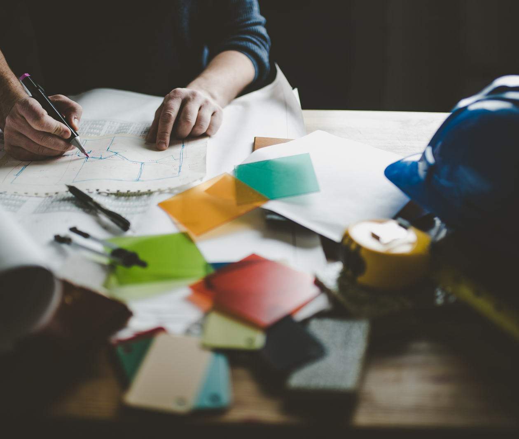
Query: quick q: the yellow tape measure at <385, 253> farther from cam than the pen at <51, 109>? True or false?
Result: False
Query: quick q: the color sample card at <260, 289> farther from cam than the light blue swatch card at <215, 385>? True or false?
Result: True
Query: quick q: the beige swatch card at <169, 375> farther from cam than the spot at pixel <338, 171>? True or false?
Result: False
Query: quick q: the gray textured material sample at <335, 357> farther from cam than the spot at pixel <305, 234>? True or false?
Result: False
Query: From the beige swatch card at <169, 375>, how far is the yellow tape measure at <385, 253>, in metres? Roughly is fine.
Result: Roughly 0.20 metres.
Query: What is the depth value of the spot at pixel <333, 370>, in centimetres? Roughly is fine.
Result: Around 35 centimetres.
